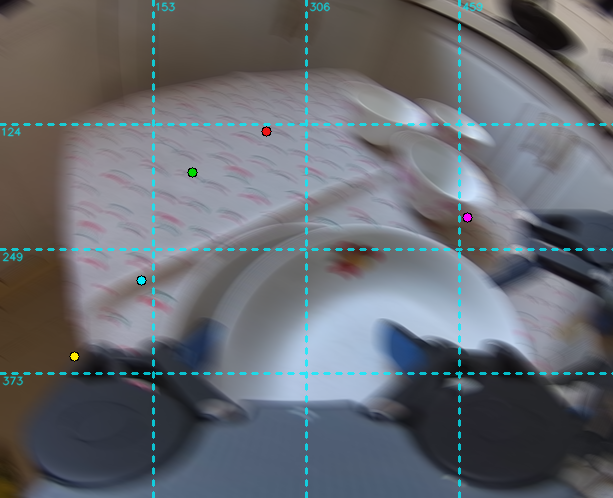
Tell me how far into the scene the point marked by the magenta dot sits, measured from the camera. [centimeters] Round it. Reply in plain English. Looking through the camera, the point marked by the magenta dot is about 30 centimeters away.
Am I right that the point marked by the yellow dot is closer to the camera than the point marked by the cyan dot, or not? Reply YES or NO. NO.
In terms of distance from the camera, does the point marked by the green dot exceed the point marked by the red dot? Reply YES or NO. NO.
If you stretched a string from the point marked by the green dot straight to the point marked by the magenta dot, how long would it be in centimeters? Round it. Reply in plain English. Measured point to point, the point marked by the green dot and the point marked by the magenta dot are 31 centimeters apart.
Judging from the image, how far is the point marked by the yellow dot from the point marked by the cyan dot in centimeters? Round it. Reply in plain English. A string stretched from the point marked by the yellow dot to the point marked by the cyan dot would measure 69 centimeters.
